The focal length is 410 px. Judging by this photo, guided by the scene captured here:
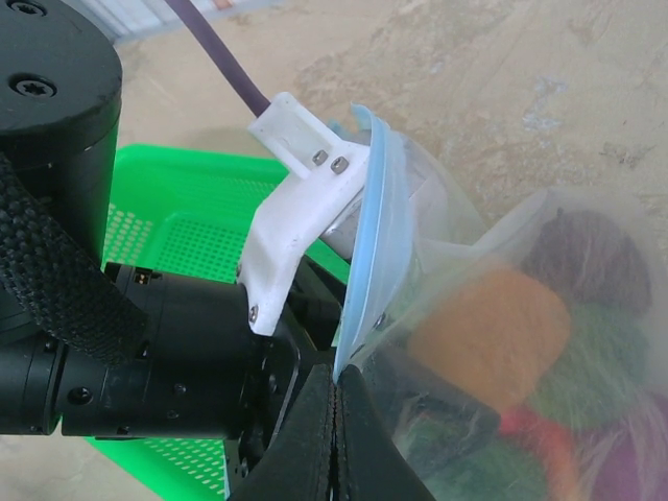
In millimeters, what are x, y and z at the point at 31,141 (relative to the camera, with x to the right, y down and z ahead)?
(-54, -19, 73)

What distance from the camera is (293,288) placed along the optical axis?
152mm

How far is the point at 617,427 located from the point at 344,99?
0.389 m

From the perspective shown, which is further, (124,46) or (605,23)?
(124,46)

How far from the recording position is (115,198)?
1.487 feet

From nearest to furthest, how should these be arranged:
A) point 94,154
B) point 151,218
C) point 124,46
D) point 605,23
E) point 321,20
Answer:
point 94,154 → point 605,23 → point 151,218 → point 321,20 → point 124,46

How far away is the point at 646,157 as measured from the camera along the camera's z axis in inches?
12.54

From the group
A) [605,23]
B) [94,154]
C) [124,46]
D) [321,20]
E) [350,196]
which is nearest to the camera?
[94,154]

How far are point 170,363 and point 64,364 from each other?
28 millimetres

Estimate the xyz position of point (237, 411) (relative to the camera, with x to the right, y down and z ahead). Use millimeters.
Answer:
(-32, 55, 138)

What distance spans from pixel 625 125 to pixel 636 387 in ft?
0.685

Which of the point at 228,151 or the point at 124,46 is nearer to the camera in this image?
the point at 228,151

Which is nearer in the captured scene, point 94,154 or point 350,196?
point 94,154

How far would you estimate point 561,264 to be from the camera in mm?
303

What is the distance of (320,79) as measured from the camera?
1.626 feet

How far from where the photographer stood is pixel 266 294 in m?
0.129

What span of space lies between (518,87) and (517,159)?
7.7 cm

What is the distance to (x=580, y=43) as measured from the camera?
1.224ft

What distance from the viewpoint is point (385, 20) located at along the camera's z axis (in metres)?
0.485

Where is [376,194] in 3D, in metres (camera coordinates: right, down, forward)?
(0.013, -0.016, 0.124)

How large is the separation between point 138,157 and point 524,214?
0.376m

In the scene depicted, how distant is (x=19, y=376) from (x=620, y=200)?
378 mm

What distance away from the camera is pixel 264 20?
585mm
